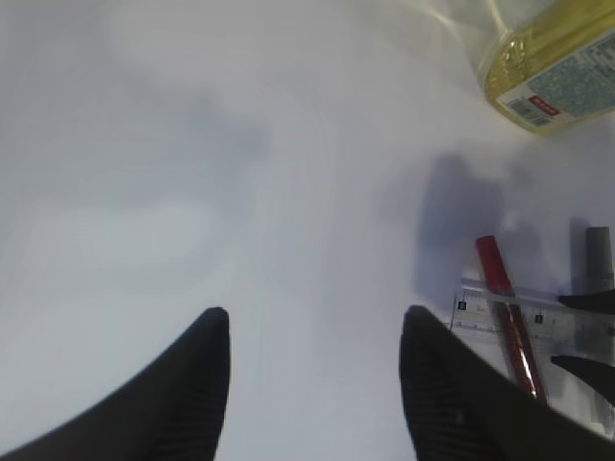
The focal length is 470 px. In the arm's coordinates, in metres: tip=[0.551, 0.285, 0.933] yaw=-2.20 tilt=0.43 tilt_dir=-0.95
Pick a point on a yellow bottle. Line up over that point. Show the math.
Yellow bottle: at (553, 67)
Spot straight below the gripper: (273, 278)
Offset right in the image ≈ 0.137 m
Offset up in the image ≈ 0.112 m
Image right, in the arm's axes = (cos(yaw), sin(yaw)) = (cos(-2.20), sin(-2.20)) = (-0.589, -0.808)
Image up, in the arm's axes = (-sin(yaw), cos(yaw)) = (0.808, -0.589)
Move = offset right × image right + offset up × image up = 0.137 × (-0.589, -0.808) + 0.112 × (0.808, -0.589) = (0.010, -0.177) m
Target = tip + move = (0.551, 0.285) + (0.010, -0.177) = (0.561, 0.108) m
Distance to move = √(0.010² + (-0.177)²) = 0.177 m
Lined up before the move (within 0.02 m)? 0.177 ≥ 0.02, so no
